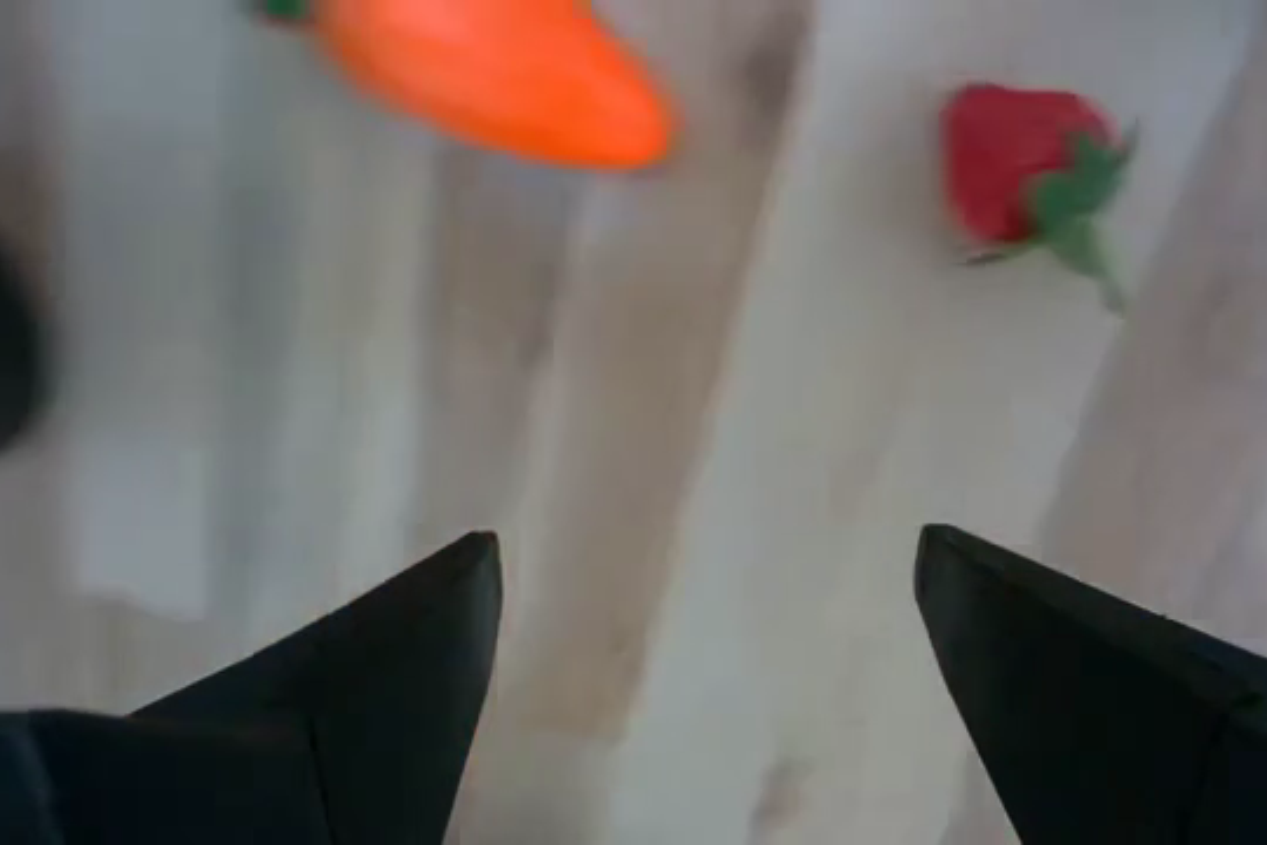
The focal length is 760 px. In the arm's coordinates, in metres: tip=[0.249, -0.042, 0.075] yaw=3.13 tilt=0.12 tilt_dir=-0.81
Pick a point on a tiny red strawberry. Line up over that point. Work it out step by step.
Tiny red strawberry: at (1033, 149)
Spot straight below the gripper: (706, 415)
Gap right in the image ≈ 0.060 m
Gap up in the image ≈ 0.061 m
Image right, in the arm's axes = (cos(yaw), sin(yaw)) = (cos(3.13), sin(3.13)) = (-1.000, 0.012)
Image up, in the arm's axes = (-sin(yaw), cos(yaw)) = (-0.012, -1.000)
Move = gap right · image right + gap up · image up = 0.060 · (-1.000, 0.012) + 0.061 · (-0.012, -1.000) = (-0.061, -0.060) m
Target = tip + move = (0.249, -0.042) + (-0.061, -0.060) = (0.188, -0.102) m
Distance to move = √((-0.061)² + (-0.060)²) = 0.086 m
Lined up to begin with (within 0.02 m)? 0.086 ≥ 0.02, so no
